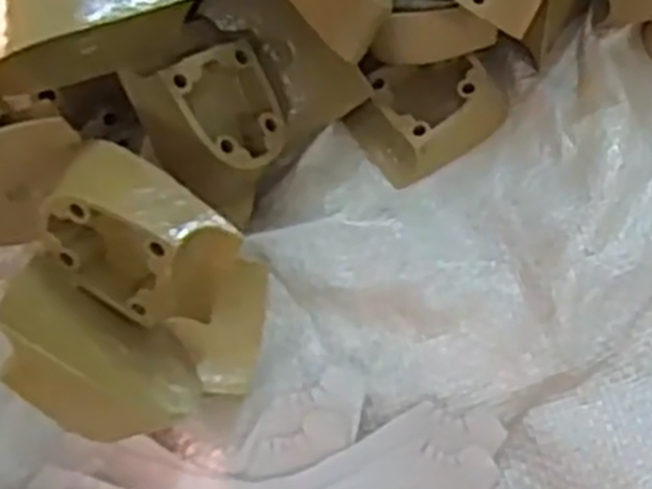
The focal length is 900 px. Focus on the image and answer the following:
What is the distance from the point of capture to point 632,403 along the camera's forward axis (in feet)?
0.89

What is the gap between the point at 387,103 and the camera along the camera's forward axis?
0.32 m

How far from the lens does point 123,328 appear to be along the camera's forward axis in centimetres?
28.2

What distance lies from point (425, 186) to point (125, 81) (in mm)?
101

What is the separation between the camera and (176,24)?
28.9cm

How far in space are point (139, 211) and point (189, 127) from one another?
4.5cm

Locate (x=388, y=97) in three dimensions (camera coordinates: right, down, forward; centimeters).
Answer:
(2.3, -5.2, 32.4)

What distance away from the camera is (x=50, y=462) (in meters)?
0.29

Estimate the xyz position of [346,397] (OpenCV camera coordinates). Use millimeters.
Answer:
(7, 46, 278)

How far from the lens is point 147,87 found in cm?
29.3

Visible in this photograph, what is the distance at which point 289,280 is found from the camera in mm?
302

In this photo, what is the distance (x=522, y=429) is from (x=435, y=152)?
0.10 m

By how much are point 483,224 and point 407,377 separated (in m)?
0.06

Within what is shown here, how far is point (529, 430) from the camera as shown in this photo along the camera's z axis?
271 millimetres

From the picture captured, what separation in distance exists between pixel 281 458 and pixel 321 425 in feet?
0.05

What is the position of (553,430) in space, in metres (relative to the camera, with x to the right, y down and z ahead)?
(0.069, 0.057, 0.269)

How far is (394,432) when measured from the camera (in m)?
0.27

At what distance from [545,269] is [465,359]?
38 millimetres
